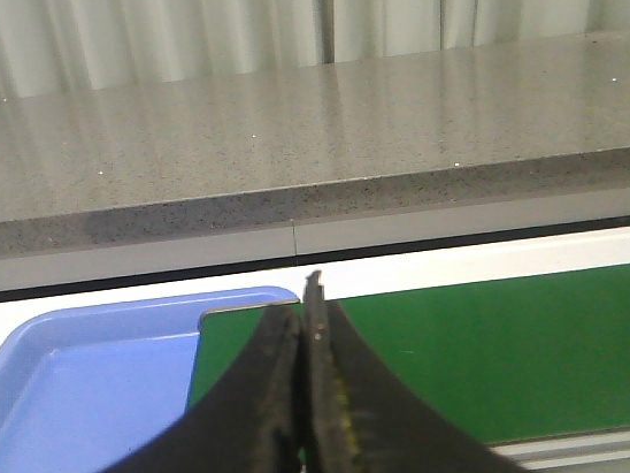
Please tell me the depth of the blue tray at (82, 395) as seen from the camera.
17.7 inches
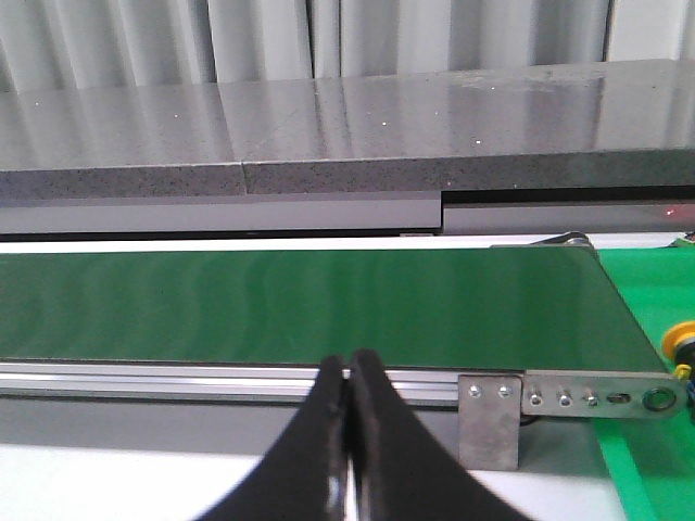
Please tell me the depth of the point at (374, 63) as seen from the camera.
40.3 inches
